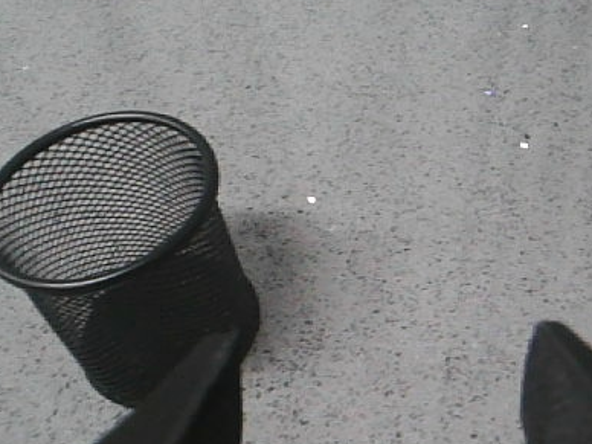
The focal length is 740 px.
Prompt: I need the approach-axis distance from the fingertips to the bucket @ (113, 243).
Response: around 21.9 centimeters

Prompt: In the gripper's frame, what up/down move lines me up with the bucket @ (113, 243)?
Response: down 7.9 centimeters

